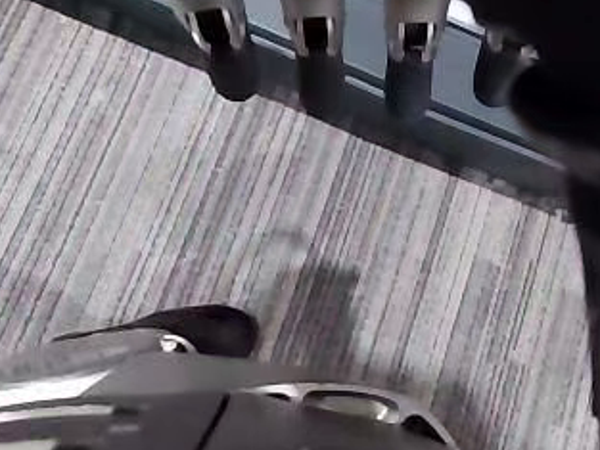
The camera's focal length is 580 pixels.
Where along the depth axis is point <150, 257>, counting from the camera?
22.0 inches
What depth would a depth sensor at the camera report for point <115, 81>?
23.2 inches
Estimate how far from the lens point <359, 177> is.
22.9 inches
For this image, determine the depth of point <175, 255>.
22.1 inches
